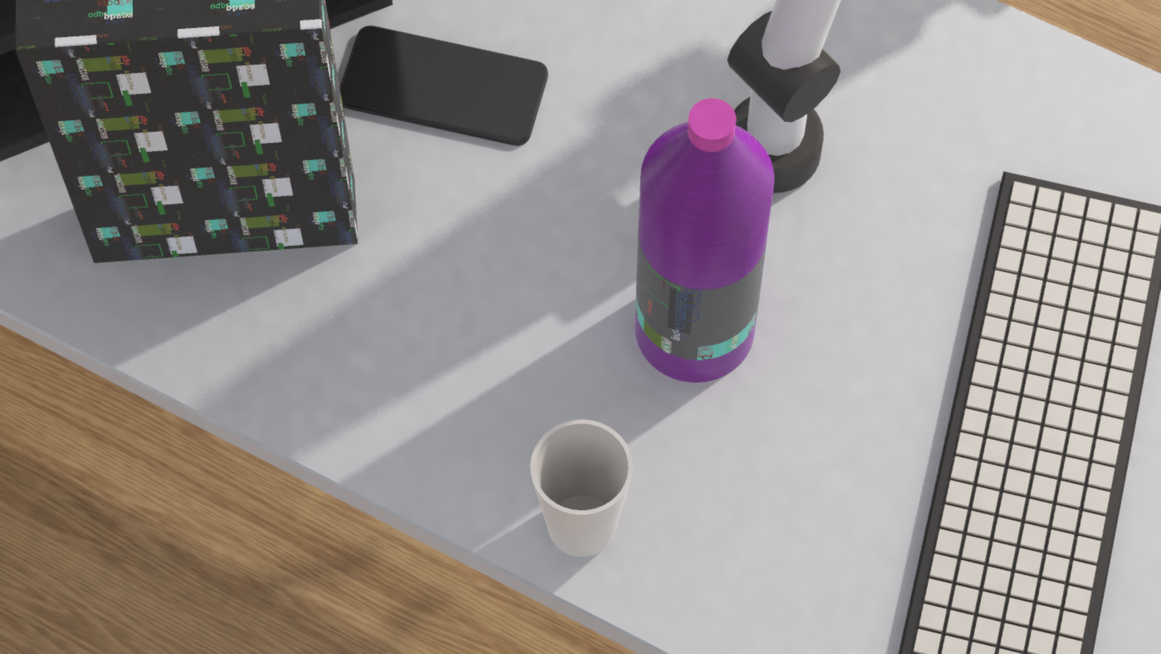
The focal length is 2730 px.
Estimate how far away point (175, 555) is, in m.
2.601
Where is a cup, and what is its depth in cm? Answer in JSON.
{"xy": [581, 482], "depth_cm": 192.9}
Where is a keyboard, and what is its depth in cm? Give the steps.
Location: (1039, 426)
Edge pixels: (950, 412), (1130, 451)
Span in pixels = sqrt((1130 - 950)^2 + (451 - 412)^2) = 184 px
Physical span ≈ 13.0 cm
Distance from the camera = focal length * physical span / span in pixels = 2730 * 13.0 / 184 = 192.9 cm
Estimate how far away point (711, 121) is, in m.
1.723
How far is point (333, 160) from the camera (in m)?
1.916
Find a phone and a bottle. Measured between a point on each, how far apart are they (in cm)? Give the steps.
Phone: pixel (444, 85), depth ≈ 208.3 cm
Bottle: pixel (701, 244), depth ≈ 178.6 cm
Offset across the image ≈ 22.4 cm
Depth offset = 208.3 - 178.6 = 29.7 cm
Total distance = sqrt(offset across the image^2 + depth offset^2) = sqrt(22.4^2 + 29.7^2) = 37.2 cm
